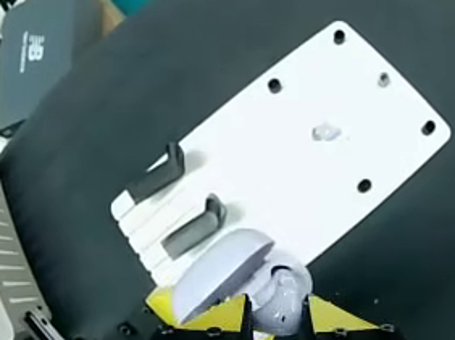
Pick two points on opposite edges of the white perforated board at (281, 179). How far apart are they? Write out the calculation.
Physical size ≈ 15.9 cm
Edges: (221, 108), (335, 242)
Size in pixels = sqrt((335 - 221)^2 + (242 - 108)^2) = 176 px
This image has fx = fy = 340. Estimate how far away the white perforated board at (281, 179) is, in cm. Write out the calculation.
Distance from the camera = focal length * physical size / size in pixels = 340 * 15.9 / 176 = 30.7 cm
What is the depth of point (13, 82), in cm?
51.1
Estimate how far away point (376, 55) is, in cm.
30.5
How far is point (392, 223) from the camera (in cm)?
28.4
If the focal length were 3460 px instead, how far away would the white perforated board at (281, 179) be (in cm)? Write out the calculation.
Distance from the camera = focal length * physical size / size in pixels = 3460 * 15.9 / 176 = 312.6 cm
